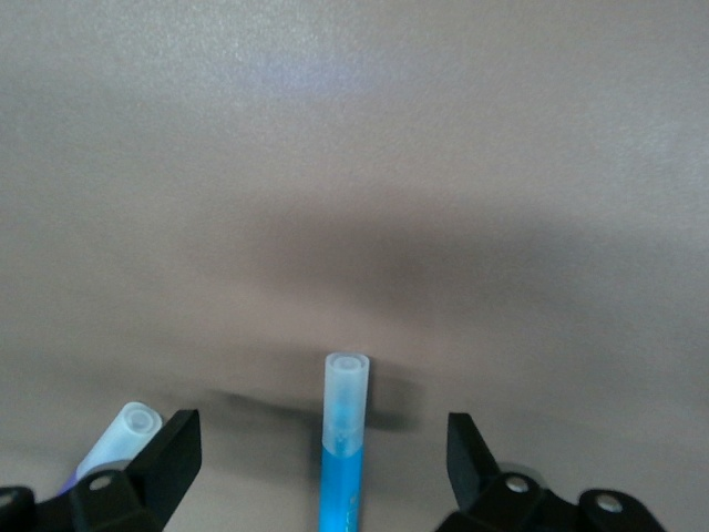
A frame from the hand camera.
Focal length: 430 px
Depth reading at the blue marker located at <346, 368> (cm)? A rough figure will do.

~15 cm

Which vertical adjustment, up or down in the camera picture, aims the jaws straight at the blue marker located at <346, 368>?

up

